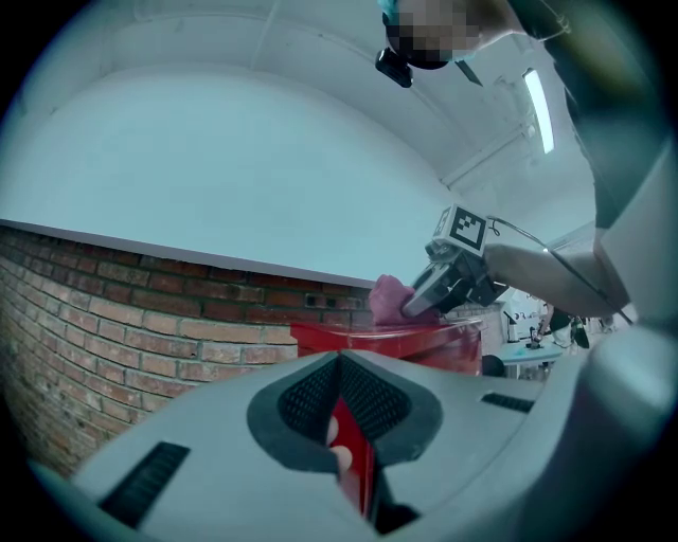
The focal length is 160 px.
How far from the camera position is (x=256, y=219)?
38.6cm

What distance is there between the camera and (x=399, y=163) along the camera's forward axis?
107.1 cm

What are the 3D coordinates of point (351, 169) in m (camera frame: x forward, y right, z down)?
(0.683, 0.055, -0.481)

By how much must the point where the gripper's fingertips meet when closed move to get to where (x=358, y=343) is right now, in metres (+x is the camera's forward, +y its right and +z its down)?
(0.010, 0.007, 0.004)

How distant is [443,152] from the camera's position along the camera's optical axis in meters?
1.49

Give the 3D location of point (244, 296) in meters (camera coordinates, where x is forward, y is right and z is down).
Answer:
(0.434, -0.285, 0.078)

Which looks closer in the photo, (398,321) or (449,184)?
(398,321)

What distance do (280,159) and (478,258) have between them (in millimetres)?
642

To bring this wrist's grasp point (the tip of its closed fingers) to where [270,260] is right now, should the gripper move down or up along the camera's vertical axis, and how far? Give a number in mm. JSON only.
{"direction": "up", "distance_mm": 78}

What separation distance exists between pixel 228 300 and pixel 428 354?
1.621 feet

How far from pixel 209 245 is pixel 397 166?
123.6cm

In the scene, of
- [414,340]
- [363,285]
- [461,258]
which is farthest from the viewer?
[363,285]

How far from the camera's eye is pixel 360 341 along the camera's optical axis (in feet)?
0.39

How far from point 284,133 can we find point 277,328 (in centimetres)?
78.0

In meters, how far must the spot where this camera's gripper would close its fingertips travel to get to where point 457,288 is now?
0.21

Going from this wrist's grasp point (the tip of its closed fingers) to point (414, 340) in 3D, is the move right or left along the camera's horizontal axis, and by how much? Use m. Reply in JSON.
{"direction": "right", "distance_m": 0.065}

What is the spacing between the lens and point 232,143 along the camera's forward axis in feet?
1.34

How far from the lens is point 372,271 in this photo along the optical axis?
534mm

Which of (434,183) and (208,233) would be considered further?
(434,183)

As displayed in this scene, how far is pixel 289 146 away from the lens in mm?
535

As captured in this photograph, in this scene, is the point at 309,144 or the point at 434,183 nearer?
the point at 309,144

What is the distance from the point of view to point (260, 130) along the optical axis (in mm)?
486

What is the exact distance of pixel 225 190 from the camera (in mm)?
360

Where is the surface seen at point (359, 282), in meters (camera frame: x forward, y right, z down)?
(0.528, 0.067, 0.037)

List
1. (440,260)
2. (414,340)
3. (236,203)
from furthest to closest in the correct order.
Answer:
(236,203)
(440,260)
(414,340)

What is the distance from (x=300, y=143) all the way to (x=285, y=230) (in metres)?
0.47

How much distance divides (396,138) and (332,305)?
189.0cm
